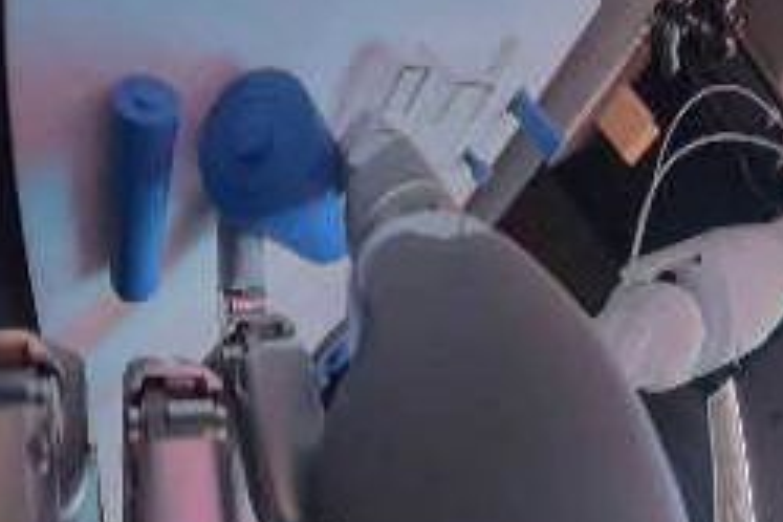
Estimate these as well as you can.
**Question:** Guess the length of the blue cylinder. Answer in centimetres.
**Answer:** 4.8 cm

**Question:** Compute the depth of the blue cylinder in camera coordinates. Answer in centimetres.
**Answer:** 8.3 cm

